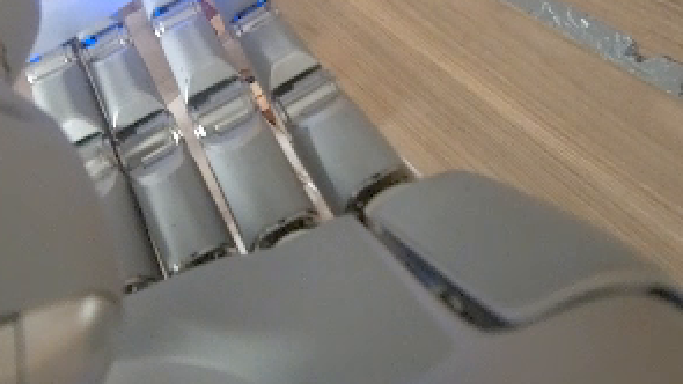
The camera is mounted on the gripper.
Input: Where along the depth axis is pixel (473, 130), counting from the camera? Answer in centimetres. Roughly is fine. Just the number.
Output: 45
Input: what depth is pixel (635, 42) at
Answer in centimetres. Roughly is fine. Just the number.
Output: 29
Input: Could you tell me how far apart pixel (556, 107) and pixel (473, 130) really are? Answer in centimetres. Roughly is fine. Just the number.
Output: 9
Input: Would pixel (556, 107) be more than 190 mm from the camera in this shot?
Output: Yes.
